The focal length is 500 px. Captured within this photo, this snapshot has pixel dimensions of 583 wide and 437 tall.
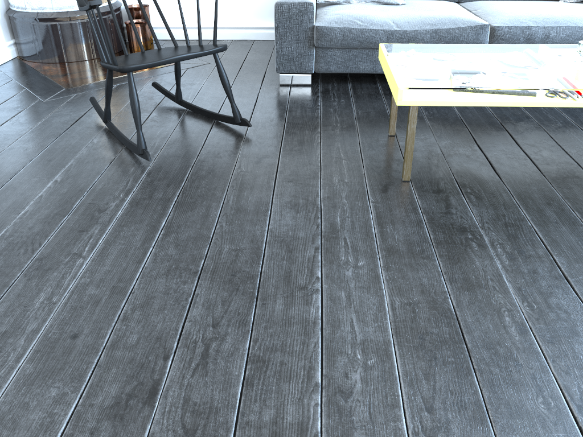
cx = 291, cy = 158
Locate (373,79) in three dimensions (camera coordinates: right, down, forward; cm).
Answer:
(50, -48, 305)

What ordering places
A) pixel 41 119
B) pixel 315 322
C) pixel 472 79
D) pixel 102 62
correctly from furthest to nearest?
1. pixel 472 79
2. pixel 41 119
3. pixel 102 62
4. pixel 315 322

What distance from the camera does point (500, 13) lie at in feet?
9.47

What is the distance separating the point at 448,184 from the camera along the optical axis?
6.20 ft

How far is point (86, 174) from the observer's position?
1991 millimetres

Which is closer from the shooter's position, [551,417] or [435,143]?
[551,417]

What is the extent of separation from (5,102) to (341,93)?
1.85m

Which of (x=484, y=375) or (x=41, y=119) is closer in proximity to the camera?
(x=484, y=375)

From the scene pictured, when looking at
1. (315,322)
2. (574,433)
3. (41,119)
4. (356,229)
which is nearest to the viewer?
(574,433)

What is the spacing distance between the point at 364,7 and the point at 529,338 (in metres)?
2.29

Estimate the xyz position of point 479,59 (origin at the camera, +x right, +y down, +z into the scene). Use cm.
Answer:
(372, -197, 994)

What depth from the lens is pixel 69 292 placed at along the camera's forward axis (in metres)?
1.38

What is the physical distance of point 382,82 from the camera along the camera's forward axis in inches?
118

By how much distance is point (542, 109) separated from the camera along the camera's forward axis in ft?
8.45

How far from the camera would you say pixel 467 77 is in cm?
986

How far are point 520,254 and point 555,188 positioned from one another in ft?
1.61

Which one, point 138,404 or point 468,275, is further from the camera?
point 468,275

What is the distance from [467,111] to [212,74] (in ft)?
5.08

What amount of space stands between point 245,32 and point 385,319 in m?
3.07

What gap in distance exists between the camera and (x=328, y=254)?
152 centimetres

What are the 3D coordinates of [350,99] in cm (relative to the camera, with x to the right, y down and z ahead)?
(32, -32, 273)

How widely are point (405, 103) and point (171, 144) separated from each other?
1.08m

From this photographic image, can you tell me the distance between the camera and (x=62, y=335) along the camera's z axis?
4.07ft
